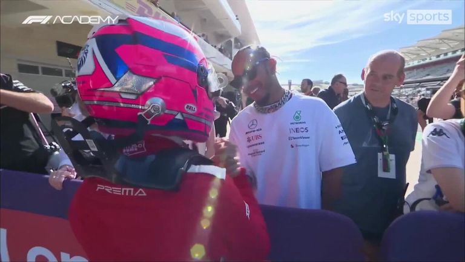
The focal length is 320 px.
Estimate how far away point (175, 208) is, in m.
0.67
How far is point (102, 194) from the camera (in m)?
0.73
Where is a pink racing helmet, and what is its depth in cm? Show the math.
Pixel: (146, 79)
Opposite edges: (81, 51), (213, 107)
Span in pixels = sqrt((213 - 81)**2 + (107 - 51)**2) = 143 px
True span ~ 33.7 cm
Distance = focal length * true span / span in pixels = 320 * 33.7 / 143 = 75.4 cm
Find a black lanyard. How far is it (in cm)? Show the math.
Pixel: (382, 127)
Opposite edges: (364, 94), (388, 171)
Span in pixels = sqrt((388 - 364)**2 + (171 - 94)**2) = 81 px
True span ~ 32.5 cm
Distance = focal length * true span / span in pixels = 320 * 32.5 / 81 = 128.4 cm
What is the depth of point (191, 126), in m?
0.78
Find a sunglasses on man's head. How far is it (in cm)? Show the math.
Pixel: (247, 74)
Opposite edges: (232, 86), (268, 57)
Span in pixels = sqrt((268 - 232)**2 + (86 - 57)**2) = 46 px
True span ~ 16.4 cm
Distance = focal length * true span / span in pixels = 320 * 16.4 / 46 = 114.1 cm
